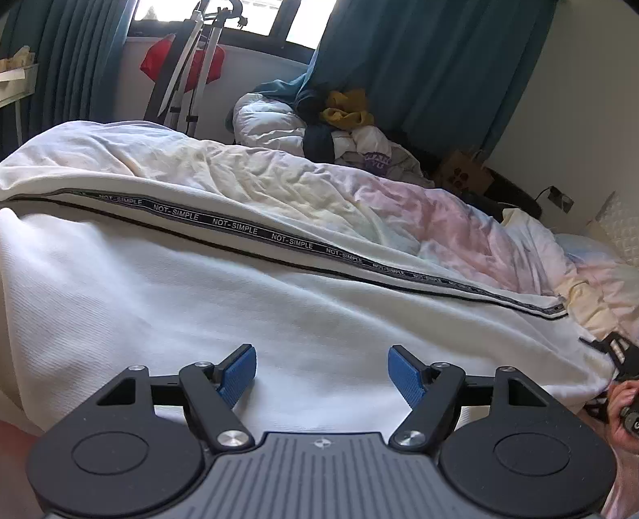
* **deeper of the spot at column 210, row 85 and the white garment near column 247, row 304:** The spot at column 210, row 85.
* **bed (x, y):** column 461, row 214
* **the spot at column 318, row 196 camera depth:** 18.7 inches.
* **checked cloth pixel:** No checked cloth in view.
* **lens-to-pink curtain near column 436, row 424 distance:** Pink curtain not visible.
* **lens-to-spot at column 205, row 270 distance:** 8.0 inches.
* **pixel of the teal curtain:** column 421, row 64
